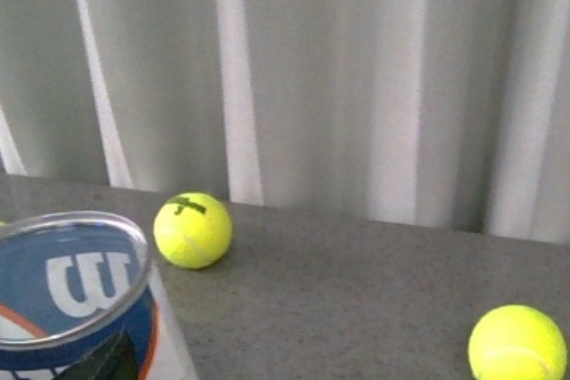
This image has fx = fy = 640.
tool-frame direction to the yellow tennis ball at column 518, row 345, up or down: down
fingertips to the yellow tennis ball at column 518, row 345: 355mm
